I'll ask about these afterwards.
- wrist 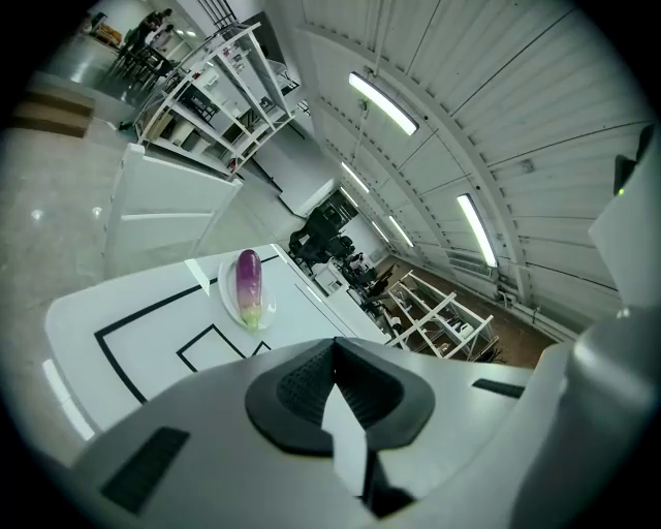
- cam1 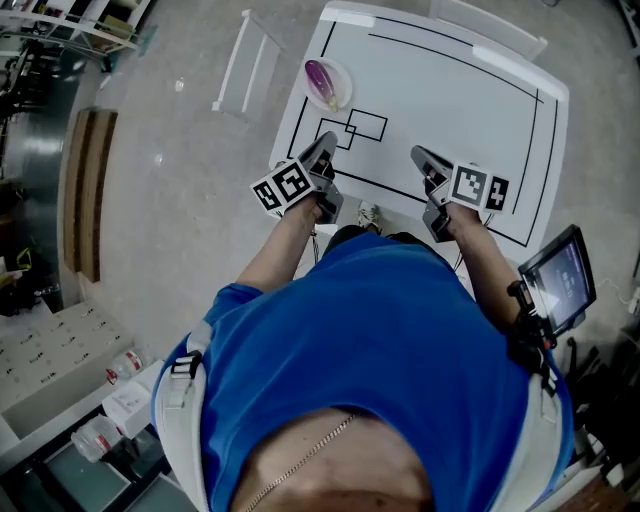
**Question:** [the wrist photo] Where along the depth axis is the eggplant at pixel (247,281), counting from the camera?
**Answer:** Somewhere near 0.23 m.

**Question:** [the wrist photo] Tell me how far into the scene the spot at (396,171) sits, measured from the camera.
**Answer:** Somewhere near 2.85 m.

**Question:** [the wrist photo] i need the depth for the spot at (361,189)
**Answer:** The camera is 4.22 m from the spot at (361,189).

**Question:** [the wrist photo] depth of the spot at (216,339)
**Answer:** It's about 0.16 m away.

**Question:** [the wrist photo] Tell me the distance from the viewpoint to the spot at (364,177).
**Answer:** Approximately 4.17 m.

